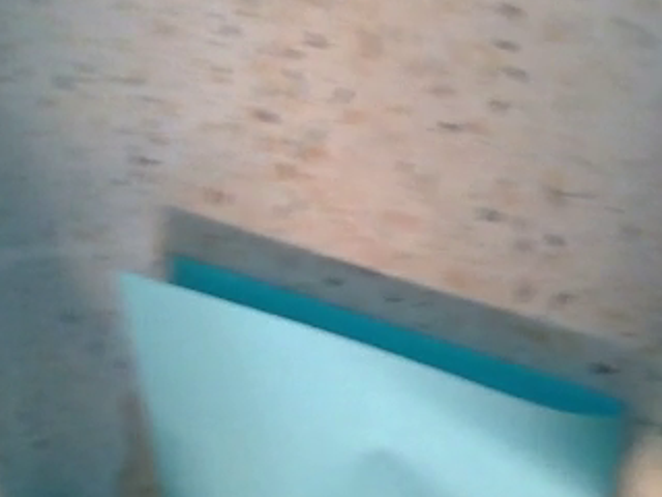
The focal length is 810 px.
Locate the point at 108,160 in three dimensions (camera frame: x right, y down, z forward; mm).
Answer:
(-45, -18, 169)

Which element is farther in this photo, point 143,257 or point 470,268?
point 143,257

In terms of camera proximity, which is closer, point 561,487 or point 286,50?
point 561,487

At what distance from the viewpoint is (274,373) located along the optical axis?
0.479 feet

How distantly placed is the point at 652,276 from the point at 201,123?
85 mm

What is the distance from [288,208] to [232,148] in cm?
1.6

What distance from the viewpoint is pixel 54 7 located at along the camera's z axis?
174 mm

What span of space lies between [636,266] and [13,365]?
16.1 centimetres

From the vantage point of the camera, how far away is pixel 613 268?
103 mm

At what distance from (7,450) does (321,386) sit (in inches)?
4.60

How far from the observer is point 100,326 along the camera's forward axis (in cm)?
17.9

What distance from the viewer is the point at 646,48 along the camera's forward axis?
0.097 m

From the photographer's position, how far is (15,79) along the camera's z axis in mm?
187

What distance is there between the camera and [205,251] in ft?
0.504

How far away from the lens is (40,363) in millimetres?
198

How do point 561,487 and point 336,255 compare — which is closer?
point 561,487

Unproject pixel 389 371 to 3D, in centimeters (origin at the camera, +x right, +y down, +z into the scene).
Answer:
(1.0, 2.0, 12.9)

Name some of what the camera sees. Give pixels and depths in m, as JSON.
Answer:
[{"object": "paper", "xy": [365, 444], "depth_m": 0.134}]
